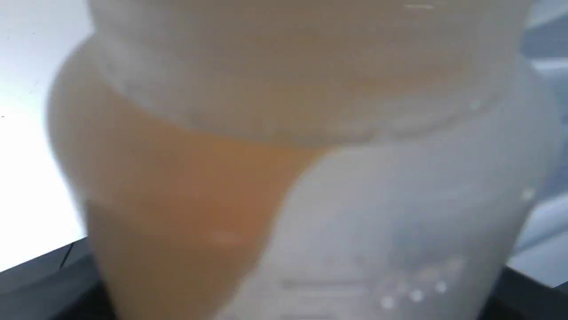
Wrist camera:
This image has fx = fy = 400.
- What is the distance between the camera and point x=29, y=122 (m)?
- 0.318 m.
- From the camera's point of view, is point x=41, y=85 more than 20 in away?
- Nope
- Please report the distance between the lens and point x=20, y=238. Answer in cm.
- It's about 41.6 cm away.
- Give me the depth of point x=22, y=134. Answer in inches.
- It's 12.7 in away.
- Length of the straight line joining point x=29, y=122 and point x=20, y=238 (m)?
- I get 0.166 m.
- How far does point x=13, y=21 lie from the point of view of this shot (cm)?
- About 25.0 cm.
